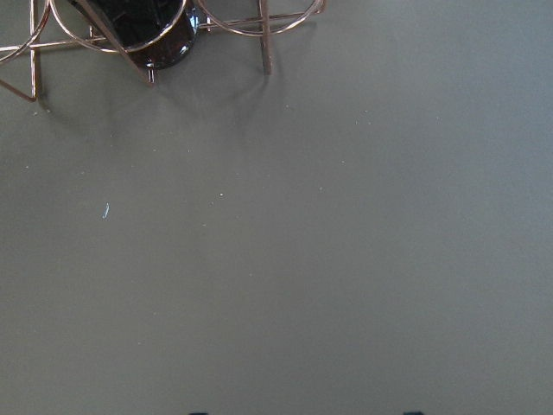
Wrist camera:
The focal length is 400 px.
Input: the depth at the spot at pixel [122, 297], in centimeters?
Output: It's about 28.7 cm away.
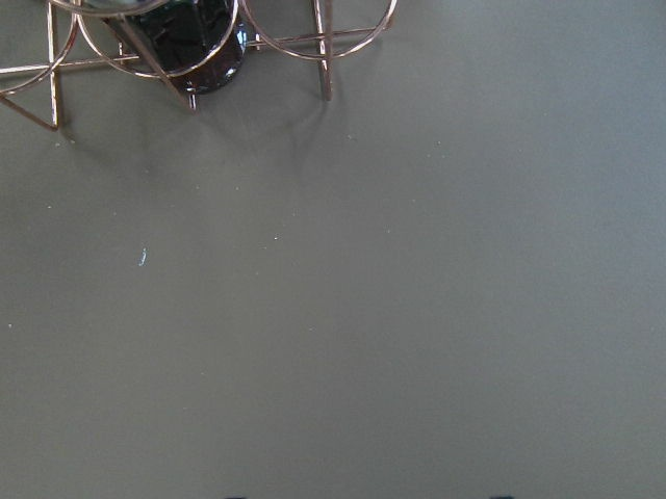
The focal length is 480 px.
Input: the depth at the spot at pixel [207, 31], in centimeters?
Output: It's about 25.6 cm away.
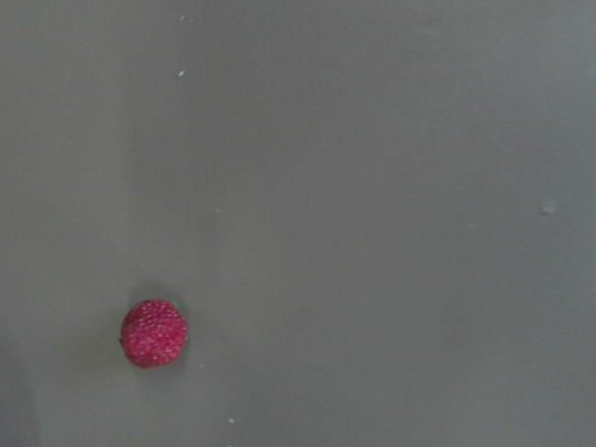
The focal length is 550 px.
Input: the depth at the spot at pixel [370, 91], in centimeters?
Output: It's about 26.0 cm away.
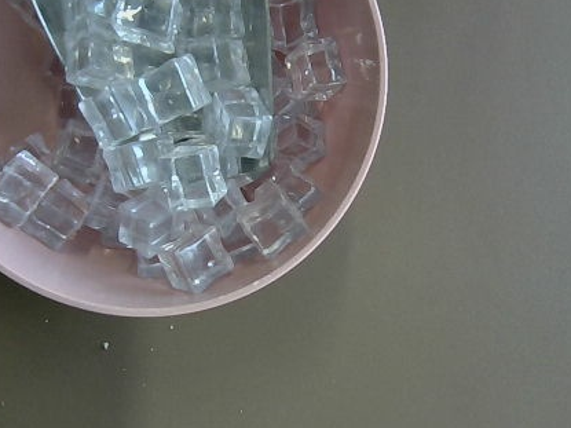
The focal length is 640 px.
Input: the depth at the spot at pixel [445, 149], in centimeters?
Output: It's about 36.6 cm away.
